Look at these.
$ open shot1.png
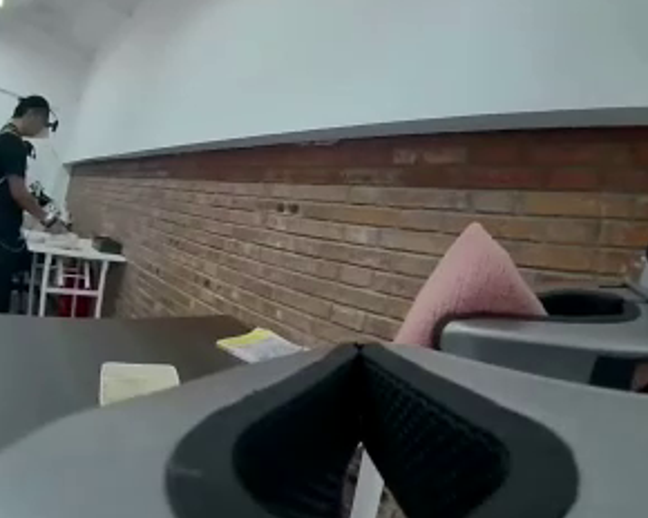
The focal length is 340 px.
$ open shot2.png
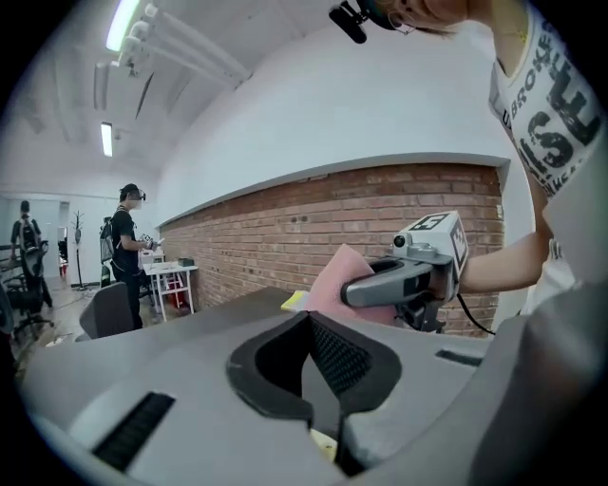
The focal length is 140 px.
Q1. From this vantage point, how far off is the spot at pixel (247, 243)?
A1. That's 108.1 centimetres.

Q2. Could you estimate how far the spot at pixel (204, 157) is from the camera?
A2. Maybe 125.4 centimetres.

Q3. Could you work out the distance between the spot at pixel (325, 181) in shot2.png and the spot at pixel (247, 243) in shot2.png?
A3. 74.0 centimetres

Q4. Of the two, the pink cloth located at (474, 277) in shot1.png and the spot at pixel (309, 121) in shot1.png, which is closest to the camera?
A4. Should be the pink cloth located at (474, 277) in shot1.png.

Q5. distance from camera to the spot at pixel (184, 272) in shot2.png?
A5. Estimated at 151.8 centimetres.

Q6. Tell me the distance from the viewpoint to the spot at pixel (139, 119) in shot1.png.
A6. About 196.4 centimetres.

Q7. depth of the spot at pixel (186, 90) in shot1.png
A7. Looks like 153.3 centimetres.

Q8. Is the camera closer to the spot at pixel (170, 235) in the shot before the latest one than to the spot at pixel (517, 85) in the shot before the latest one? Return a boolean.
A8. False

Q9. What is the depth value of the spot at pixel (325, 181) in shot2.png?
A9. It's about 77.0 centimetres away.

